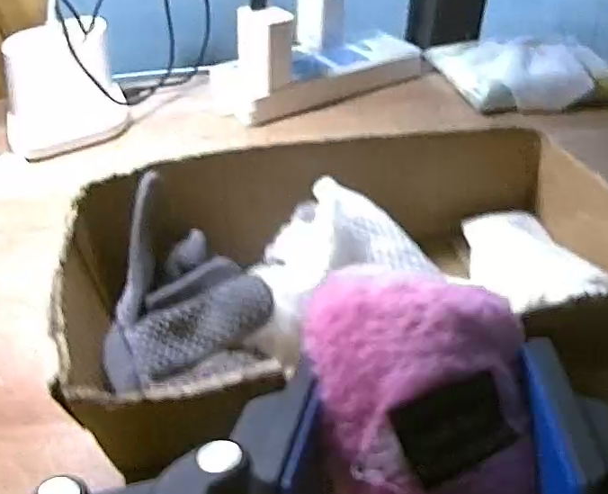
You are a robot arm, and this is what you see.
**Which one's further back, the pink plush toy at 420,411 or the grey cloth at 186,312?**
the grey cloth

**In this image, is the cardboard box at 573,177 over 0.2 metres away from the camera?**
yes

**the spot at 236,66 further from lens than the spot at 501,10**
no

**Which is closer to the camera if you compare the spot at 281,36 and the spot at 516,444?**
the spot at 516,444

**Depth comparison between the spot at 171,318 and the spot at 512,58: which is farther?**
the spot at 512,58

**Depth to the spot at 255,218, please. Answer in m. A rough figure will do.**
approximately 0.29 metres

